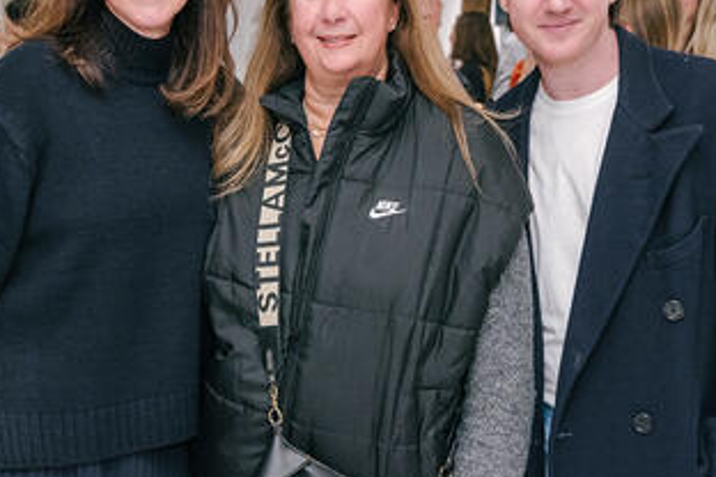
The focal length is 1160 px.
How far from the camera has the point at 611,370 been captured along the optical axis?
163cm

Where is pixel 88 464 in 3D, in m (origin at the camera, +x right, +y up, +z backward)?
(-0.39, -0.33, -1.66)

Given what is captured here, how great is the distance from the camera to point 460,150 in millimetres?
1619

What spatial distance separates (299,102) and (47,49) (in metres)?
0.38

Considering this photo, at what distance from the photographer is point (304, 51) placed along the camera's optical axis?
1657mm

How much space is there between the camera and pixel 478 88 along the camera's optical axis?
4605mm

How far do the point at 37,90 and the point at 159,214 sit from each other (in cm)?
24

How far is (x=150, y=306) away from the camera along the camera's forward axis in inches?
65.6

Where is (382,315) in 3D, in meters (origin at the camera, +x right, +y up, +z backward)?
(0.03, -0.10, -1.56)

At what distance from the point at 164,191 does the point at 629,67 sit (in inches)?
27.4

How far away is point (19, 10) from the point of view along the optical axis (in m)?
4.40

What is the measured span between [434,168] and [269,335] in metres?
0.33

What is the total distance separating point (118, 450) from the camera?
5.45ft

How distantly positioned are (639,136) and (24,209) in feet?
2.82

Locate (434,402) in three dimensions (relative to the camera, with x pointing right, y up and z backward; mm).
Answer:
(103, -221, -1572)

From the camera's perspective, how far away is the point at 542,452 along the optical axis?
1711mm

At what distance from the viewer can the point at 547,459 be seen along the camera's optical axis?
5.55ft

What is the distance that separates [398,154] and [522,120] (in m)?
0.28
